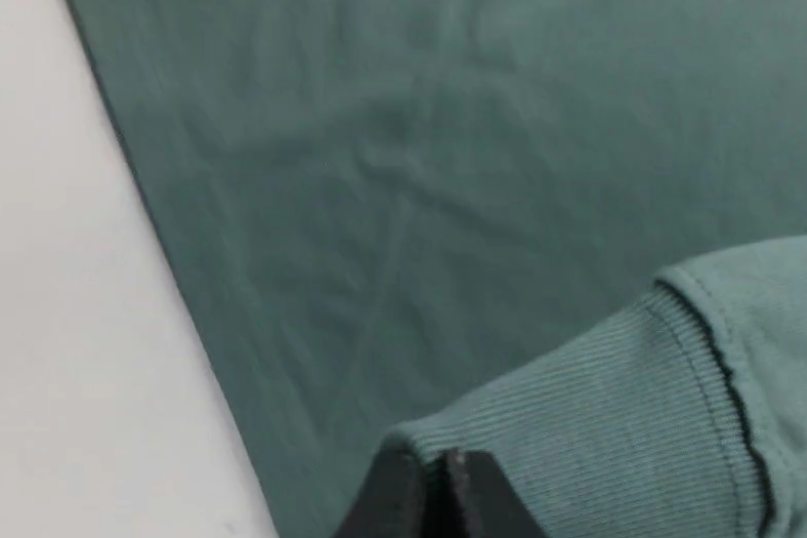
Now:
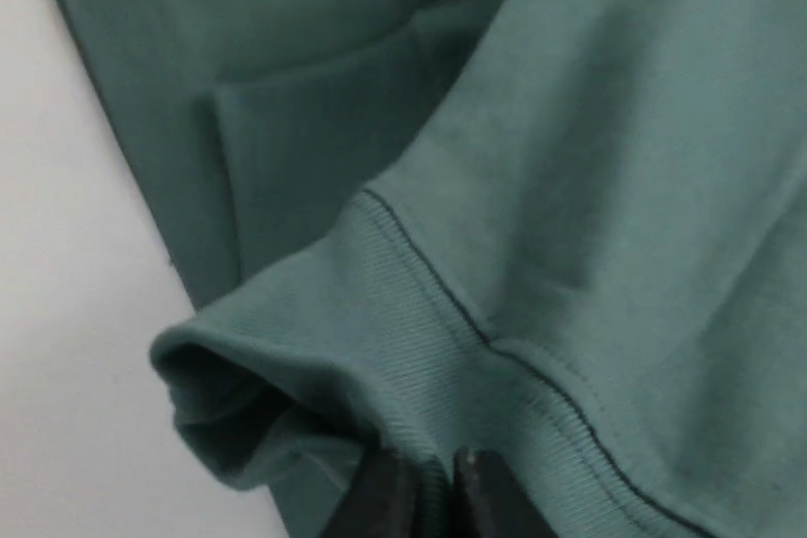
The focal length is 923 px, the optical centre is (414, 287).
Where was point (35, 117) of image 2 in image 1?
[119, 269]
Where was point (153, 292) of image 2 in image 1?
[190, 402]
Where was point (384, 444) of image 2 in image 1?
on the gripper
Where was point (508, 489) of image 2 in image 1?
on the gripper
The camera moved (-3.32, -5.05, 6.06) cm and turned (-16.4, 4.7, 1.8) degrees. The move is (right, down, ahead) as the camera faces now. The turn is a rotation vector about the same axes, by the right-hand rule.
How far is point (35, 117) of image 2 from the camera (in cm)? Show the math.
Same point in image 1: (119, 269)
Lens distortion: small
With the camera's turn undone = (119, 269) rotated by (16.4, -4.7, -1.8) degrees = (11, 2)
Disparity in y = 2 - 117 = -115 px
Pixels from centre = 2 - 287 = -285 px
Depth = (focal length * move down - pixels from centre * move ahead) / disparity = (923 * (-5.05) - (-285) * 6.06) / (-115) = (-4661.15 - (-1727.1)) / (-115) = -2934.05 / (-115) = 25.5 cm
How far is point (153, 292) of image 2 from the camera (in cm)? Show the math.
Same point in image 1: (190, 402)
Lens distortion: small
With the camera's turn undone = (190, 402) rotated by (16.4, -4.7, -1.8) degrees = (106, 144)
Disparity in y = 144 - 292 = -148 px
Pixels from centre = 144 - 287 = -143 px
Depth = (focal length * move down - pixels from centre * move ahead) / disparity = (923 * (-5.05) - (-143) * 6.06) / (-148) = (-4661.15 - (-866.58)) / (-148) = -3794.57 / (-148) = 25.6 cm
